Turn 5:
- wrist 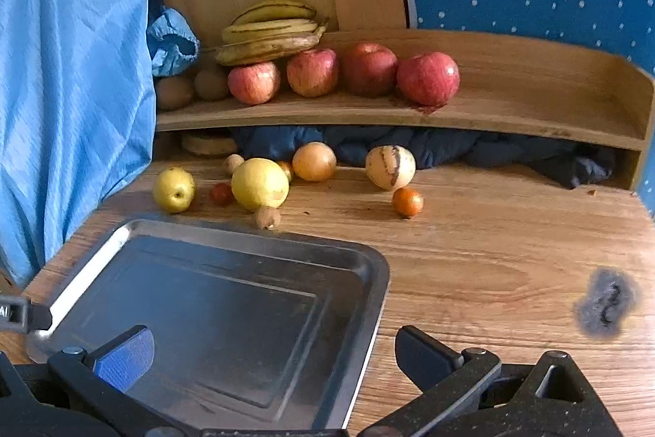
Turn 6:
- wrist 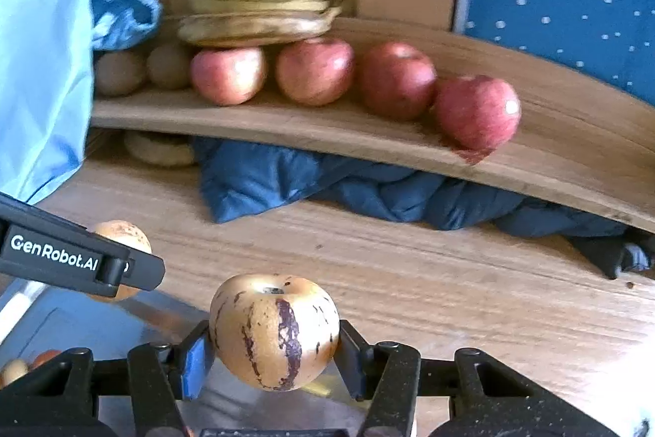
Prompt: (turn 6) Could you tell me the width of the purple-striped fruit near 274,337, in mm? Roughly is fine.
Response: The purple-striped fruit near 274,337: about 45 mm.

